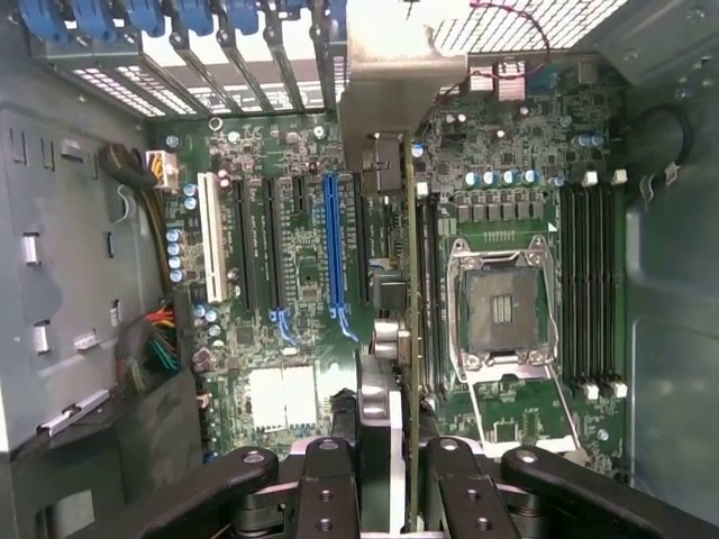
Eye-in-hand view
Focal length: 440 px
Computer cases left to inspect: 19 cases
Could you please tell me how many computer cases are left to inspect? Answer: There are 19 cases left to inspect.
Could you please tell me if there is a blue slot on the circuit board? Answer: Yes, there is a blue slot on the circuit board.
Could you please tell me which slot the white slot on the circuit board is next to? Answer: The white slot is next to a black slot on the circuit board.
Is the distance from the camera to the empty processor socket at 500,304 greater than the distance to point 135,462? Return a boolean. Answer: true
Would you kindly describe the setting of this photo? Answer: The photo shows the inside of an open computer case.
